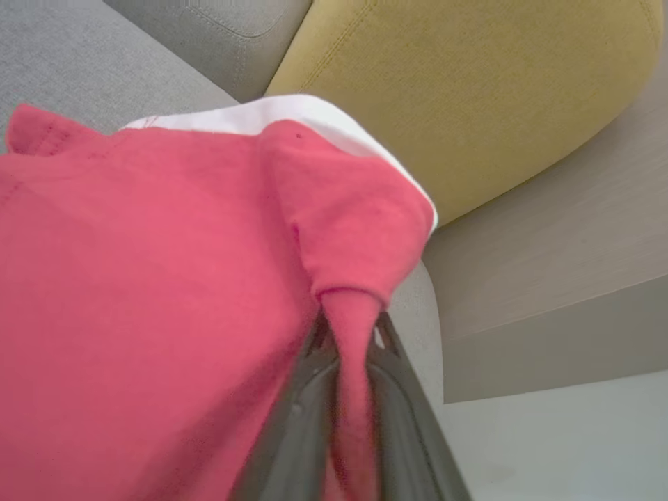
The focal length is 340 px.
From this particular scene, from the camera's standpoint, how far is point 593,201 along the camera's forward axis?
1.251 feet

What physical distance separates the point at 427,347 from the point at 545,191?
0.258 meters

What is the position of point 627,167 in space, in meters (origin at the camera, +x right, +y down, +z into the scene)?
(0.328, -0.094, 0.368)

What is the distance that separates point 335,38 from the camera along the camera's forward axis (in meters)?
0.371

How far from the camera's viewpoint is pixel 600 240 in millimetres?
353

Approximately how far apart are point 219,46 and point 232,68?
2.7 centimetres

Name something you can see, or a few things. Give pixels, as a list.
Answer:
- garment [111,279]

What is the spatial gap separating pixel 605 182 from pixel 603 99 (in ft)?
0.297

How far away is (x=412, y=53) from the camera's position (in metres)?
0.340

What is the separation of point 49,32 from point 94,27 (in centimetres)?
4.0

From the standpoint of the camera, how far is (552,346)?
0.390 metres

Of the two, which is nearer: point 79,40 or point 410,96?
point 79,40

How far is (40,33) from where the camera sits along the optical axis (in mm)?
229

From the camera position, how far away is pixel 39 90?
0.207m

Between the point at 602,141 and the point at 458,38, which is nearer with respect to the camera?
the point at 458,38

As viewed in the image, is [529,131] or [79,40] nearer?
[79,40]

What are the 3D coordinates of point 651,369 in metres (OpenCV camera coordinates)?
(0.403, 0.150, 0.395)

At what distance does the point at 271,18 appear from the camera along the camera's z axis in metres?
0.495
